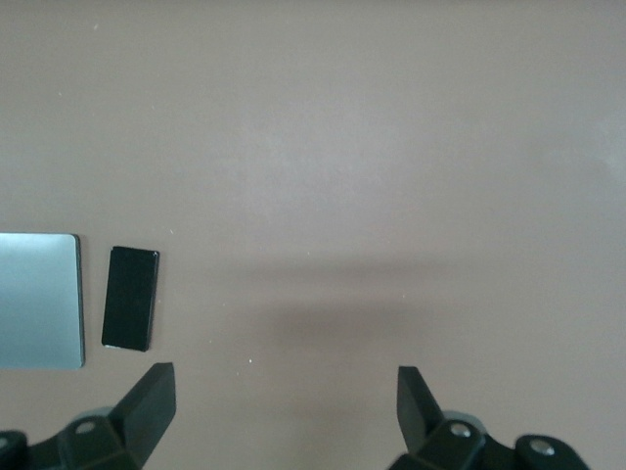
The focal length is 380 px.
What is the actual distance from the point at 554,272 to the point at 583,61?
0.31 metres

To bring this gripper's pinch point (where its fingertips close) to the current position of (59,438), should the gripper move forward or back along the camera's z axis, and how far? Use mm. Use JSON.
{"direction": "back", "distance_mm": 61}

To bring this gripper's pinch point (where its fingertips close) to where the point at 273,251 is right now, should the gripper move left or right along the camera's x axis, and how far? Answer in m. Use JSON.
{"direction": "left", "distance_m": 0.053}

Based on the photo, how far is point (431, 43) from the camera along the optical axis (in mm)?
547

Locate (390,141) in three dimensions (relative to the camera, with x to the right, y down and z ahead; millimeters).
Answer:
(111, -140, 560)

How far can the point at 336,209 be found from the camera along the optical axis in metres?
0.57

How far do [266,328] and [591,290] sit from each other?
1.649ft

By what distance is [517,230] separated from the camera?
22.39 inches

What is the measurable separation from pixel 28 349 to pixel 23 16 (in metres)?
0.50

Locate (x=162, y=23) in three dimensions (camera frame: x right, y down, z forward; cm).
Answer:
(-22.3, -31.1, 54.8)

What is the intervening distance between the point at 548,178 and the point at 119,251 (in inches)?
25.75

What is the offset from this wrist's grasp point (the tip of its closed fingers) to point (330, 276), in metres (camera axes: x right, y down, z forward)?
(0.033, 0.001, 0.414)

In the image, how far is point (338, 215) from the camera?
1.869ft

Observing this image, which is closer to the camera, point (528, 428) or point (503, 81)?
point (503, 81)

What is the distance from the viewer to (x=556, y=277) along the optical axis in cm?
57.4

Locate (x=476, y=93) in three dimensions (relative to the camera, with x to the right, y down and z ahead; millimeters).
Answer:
(237, -210, 552)

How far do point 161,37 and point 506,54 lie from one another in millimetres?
504

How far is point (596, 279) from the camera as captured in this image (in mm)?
574

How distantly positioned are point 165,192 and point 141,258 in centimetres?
10.6

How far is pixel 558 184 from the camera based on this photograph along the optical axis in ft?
1.84

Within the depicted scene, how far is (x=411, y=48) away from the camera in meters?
0.55

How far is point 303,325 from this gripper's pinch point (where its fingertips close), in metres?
0.43

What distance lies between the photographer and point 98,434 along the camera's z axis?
104 mm

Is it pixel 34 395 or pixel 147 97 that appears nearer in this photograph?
pixel 147 97
